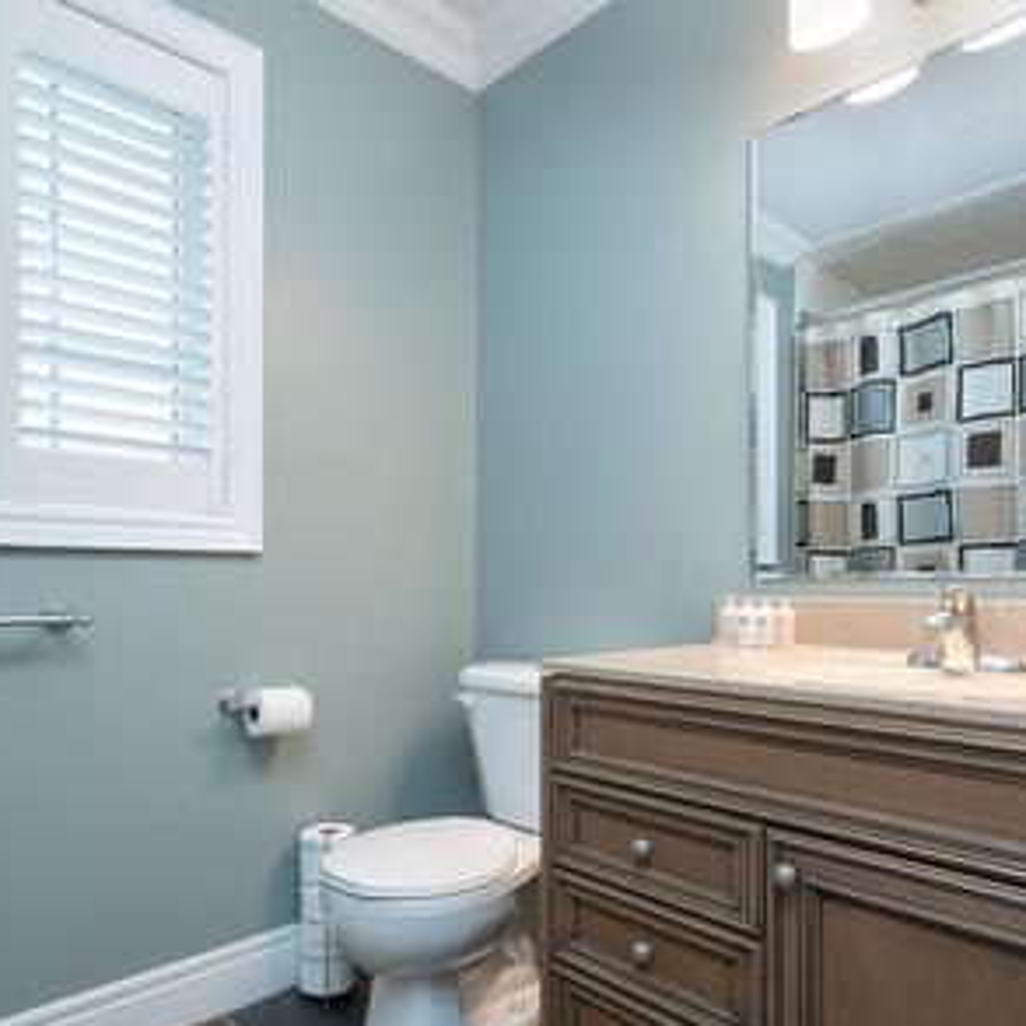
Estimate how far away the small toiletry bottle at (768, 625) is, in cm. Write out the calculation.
Endpoints: (769, 598), (769, 647)
Actual size ≈ 9.7 cm
Size in the image = 647 - 598 = 49 px
Focal length ≈ 780 px
Distance from the camera = focal length × actual size / size in the image = 780 × 9.7 / 49 = 154.4 cm
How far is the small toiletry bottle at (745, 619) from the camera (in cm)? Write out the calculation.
Endpoints: (745, 598), (745, 646)
Actual size ≈ 9.7 cm
Size in the image = 646 - 598 = 48 px
Distance from the camera = focal length × actual size / size in the image = 780 × 9.7 / 48 = 157.6 cm
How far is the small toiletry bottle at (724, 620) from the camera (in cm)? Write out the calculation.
Endpoints: (728, 594), (724, 646)
Actual size ≈ 10.7 cm
Size in the image = √((728 - 724)² + (646 - 594)²) = 52 px
Distance from the camera = focal length × actual size / size in the image = 780 × 10.7 / 52 = 160.5 cm
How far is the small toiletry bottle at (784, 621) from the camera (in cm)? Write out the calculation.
Endpoints: (786, 600), (783, 649)
Actual size ≈ 9.8 cm
Size in the image = √((786 - 783)² + (649 - 600)²) = 49 px
Distance from the camera = focal length × actual size / size in the image = 780 × 9.8 / 49 = 156.0 cm
